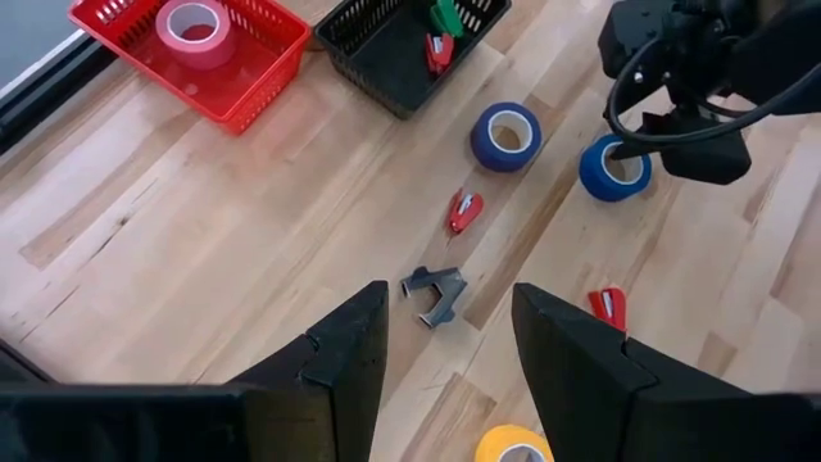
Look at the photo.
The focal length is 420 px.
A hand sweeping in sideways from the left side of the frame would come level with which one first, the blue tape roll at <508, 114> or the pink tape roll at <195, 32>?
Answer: the pink tape roll
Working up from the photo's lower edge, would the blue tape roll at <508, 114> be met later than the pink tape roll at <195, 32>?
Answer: no
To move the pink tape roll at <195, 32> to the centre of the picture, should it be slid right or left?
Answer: right
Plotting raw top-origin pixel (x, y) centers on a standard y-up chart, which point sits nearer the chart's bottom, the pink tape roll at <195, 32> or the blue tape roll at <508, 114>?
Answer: the pink tape roll
